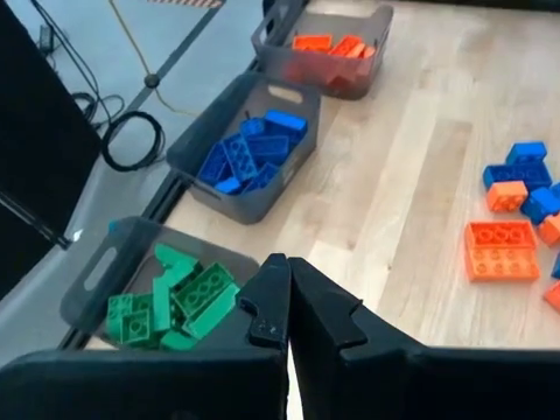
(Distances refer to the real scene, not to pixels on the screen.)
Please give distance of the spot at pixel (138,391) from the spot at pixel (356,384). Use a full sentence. Measured in 3D, the distance from the spot at pixel (138,391) to the spot at pixel (356,384) is 1.3 in.
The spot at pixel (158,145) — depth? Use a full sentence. The depth of the spot at pixel (158,145) is 68.7 in.
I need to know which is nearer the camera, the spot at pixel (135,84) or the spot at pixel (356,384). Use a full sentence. Of the spot at pixel (356,384) and the spot at pixel (135,84), the one nearer the lens is the spot at pixel (356,384).
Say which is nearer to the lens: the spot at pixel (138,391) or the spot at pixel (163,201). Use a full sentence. Looking at the spot at pixel (138,391) and the spot at pixel (163,201), the camera sits closer to the spot at pixel (138,391).
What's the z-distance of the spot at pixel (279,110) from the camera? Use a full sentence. The distance from the camera to the spot at pixel (279,110) is 22.6 in.
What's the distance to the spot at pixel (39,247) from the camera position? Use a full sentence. The camera is separated from the spot at pixel (39,247) by 58.1 in.
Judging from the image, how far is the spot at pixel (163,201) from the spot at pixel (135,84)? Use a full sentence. The real-world distance between the spot at pixel (163,201) and the spot at pixel (135,84) is approximately 71.0 in.
